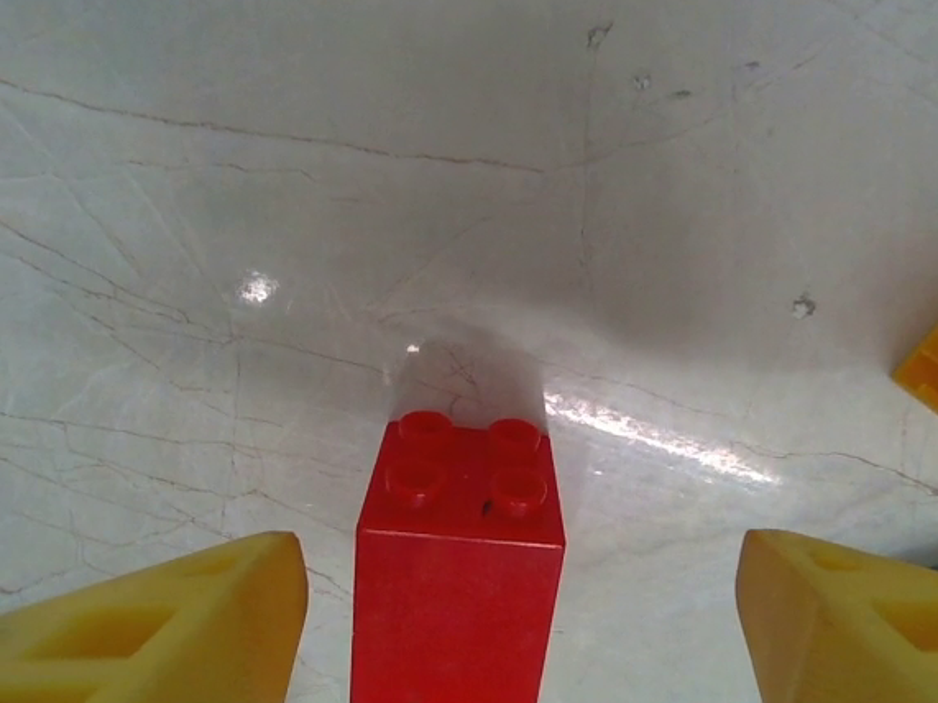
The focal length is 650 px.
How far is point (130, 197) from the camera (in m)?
0.107
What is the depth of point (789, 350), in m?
0.121
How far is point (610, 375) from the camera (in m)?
0.122
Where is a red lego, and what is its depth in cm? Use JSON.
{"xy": [460, 529], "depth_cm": 9.6}
